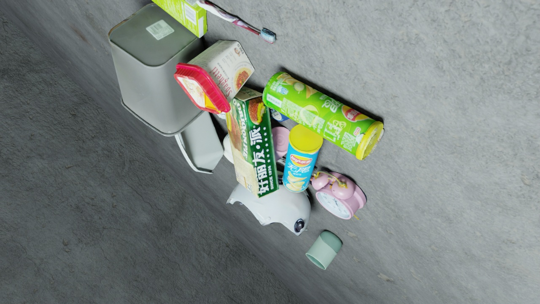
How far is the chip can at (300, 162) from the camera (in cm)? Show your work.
Opposite edges: (309, 129), (289, 190)
Real size across the line of sight ≈ 14.6 cm
Apparent size = √((309 − 289)² + (190 − 129)²) = 64 px
Focal length ≈ 390 px
Depth = focal length × real size ÷ apparent size = 390 × 14.6 ÷ 64 = 89.0 cm
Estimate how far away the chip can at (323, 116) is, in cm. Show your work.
Opposite edges: (265, 86), (376, 143)
Real size across the line of sight ≈ 22.1 cm
Apparent size = √((376 − 265)² + (143 − 86)²) = 125 px
Depth = focal length × real size ÷ apparent size = 390 × 22.1 ÷ 125 = 69.0 cm
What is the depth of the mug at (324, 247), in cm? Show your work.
Opposite edges: (335, 234), (314, 263)
Real size across the line of sight ≈ 12.3 cm
Apparent size = √((335 − 314)² + (263 − 234)²) = 36 px
Depth = focal length × real size ÷ apparent size = 390 × 12.3 ÷ 36 = 133.2 cm
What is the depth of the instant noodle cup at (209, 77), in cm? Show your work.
Opposite edges: (187, 96), (250, 60)
Real size across the line of sight ≈ 14.5 cm
Apparent size = √((250 − 187)² + (96 − 60)²) = 73 px
Depth = focal length × real size ÷ apparent size = 390 × 14.5 ÷ 73 = 77.5 cm
